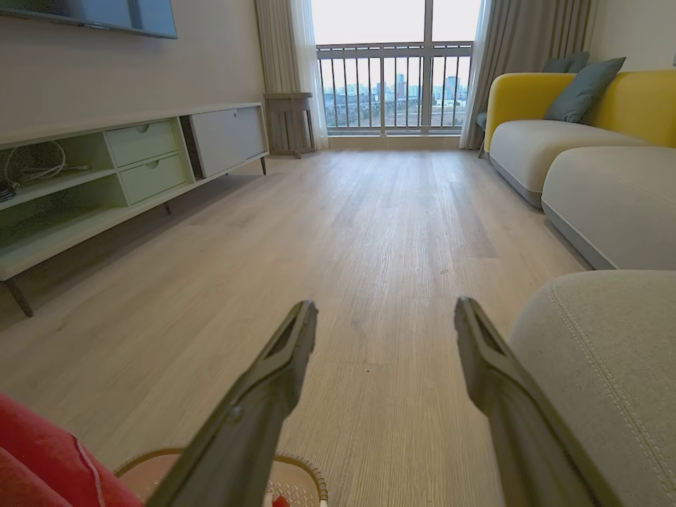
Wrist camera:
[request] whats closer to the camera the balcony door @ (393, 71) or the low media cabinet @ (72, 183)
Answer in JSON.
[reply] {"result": "low media cabinet"}
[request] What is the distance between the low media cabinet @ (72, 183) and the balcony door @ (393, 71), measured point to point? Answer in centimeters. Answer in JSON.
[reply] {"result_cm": 348.1}
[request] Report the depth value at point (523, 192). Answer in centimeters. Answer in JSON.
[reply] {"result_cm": 181.4}
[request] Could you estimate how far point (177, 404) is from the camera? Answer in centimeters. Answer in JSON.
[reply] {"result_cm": 80.3}
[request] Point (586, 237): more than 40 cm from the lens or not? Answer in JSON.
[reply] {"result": true}
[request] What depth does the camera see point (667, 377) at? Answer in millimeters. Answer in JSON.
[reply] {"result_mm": 274}
